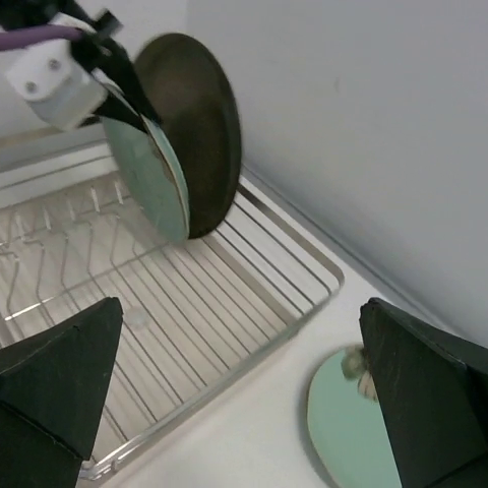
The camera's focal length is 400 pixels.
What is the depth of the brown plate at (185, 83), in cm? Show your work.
Actual size ≈ 21.1 cm
Opposite edges: (169, 33), (226, 213)
Size in the image = sqrt((226 - 169)^2 + (213 - 33)^2) = 189 px
Depth = focal length * actual size / size in the image = 400 * 21.1 / 189 = 44.7 cm
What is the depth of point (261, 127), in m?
0.75
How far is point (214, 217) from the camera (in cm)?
46.2
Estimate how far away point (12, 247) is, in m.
0.51
